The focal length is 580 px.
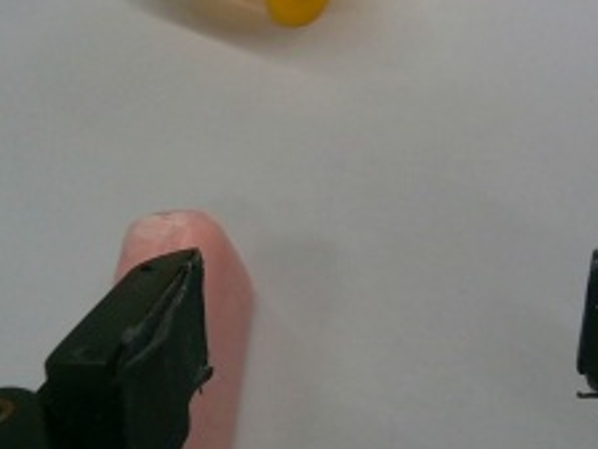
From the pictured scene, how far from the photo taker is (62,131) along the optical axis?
0.272 meters

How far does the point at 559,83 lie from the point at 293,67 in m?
0.117

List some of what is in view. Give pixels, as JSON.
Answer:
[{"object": "pink block", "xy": [208, 346]}]

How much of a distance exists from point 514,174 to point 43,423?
0.198 meters

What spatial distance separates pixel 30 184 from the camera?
0.851 ft

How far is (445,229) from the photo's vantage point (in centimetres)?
21.6

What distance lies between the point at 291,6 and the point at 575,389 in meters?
0.205

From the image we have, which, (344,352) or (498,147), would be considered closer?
(344,352)

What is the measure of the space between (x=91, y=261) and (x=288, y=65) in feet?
0.401

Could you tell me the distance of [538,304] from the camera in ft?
0.641

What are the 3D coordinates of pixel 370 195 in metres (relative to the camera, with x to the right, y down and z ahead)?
(0.029, -0.011, 0.229)

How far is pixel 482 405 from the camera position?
18.2 centimetres

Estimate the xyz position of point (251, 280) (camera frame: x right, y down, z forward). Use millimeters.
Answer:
(-17, 20, 212)

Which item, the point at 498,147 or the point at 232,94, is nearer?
the point at 498,147

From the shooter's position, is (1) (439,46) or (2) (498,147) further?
(1) (439,46)

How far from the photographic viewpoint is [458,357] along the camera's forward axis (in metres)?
0.191

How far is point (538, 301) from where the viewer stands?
196 millimetres

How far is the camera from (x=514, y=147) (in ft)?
0.750
